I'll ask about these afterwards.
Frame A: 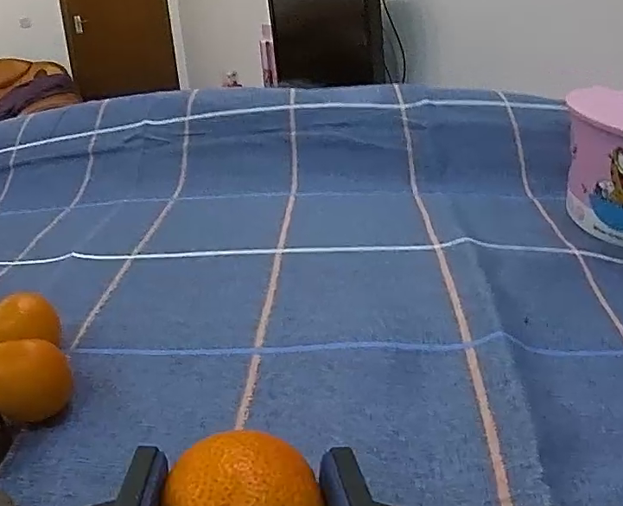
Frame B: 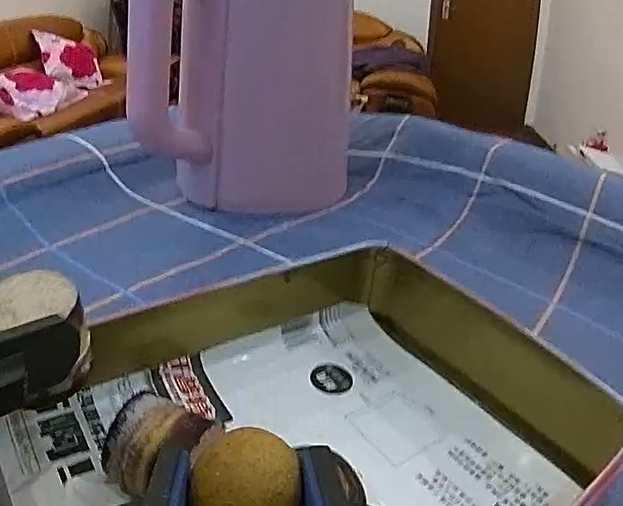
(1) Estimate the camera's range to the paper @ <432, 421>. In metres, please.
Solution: 0.212
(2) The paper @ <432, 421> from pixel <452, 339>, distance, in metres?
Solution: 0.039
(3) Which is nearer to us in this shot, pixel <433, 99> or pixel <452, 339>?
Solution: pixel <452, 339>
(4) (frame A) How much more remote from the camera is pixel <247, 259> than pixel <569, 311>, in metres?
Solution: 0.055
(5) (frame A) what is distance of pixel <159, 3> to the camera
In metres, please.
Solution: 4.052
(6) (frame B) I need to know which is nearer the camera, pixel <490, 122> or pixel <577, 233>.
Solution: pixel <577, 233>
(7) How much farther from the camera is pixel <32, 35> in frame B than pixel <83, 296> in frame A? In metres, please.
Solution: 2.420
